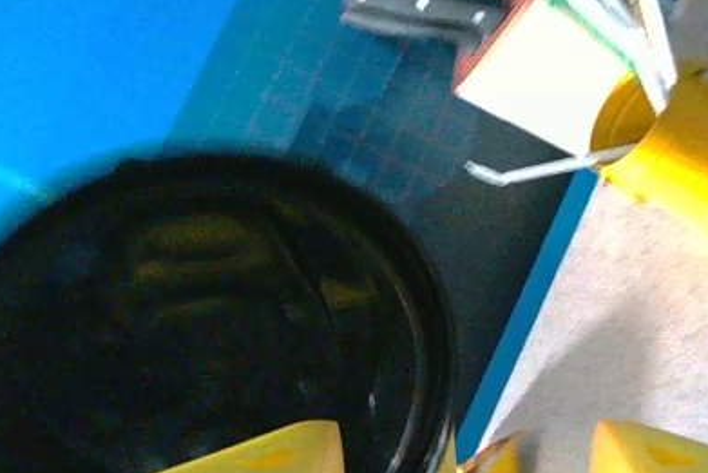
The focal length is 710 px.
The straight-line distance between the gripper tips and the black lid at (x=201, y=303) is 5.8 centimeters.
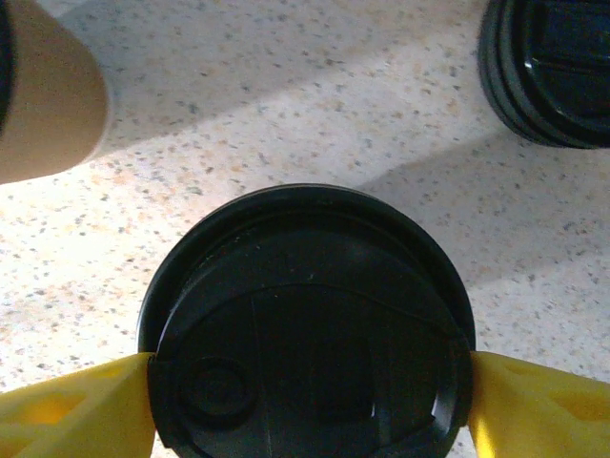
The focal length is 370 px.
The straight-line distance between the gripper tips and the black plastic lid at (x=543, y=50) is 15.3 centimeters.
